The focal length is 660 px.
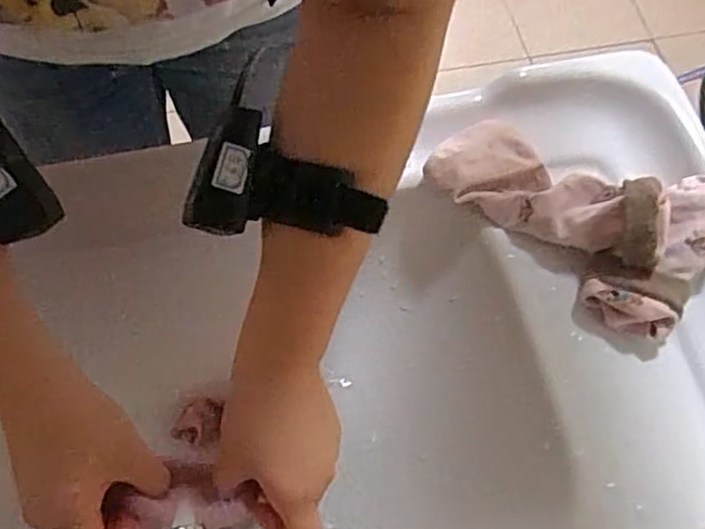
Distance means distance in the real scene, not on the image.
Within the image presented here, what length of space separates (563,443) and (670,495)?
0.076 m

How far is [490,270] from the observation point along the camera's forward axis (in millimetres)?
516

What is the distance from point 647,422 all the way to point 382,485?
0.203 metres

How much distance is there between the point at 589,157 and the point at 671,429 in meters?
0.220

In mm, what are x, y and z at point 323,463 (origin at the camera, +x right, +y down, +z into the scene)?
(-18, 117, 374)

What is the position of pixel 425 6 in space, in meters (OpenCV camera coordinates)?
(0.036, -0.130, 0.352)

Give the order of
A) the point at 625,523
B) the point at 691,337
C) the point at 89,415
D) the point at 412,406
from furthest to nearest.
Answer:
1. the point at 412,406
2. the point at 691,337
3. the point at 625,523
4. the point at 89,415

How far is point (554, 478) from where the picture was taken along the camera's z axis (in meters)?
0.460

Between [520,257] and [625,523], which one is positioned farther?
[520,257]

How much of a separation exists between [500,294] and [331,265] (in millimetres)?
186

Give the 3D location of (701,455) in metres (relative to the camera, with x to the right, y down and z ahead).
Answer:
(0.238, 0.133, 0.461)

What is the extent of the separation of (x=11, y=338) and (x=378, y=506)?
31.6cm

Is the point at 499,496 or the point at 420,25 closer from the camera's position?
the point at 420,25

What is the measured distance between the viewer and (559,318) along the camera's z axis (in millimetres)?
497

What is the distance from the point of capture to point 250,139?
1.209ft

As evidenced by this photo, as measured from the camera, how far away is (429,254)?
546 millimetres

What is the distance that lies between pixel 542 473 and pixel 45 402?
1.097 feet

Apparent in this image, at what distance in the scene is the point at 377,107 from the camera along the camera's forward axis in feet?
1.177

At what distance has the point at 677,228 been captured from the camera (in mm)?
479

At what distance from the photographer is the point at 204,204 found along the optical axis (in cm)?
36.5

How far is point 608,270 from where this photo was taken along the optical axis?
48.1 centimetres

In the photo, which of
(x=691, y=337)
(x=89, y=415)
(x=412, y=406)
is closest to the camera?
(x=89, y=415)

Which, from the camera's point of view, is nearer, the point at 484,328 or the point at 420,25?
the point at 420,25
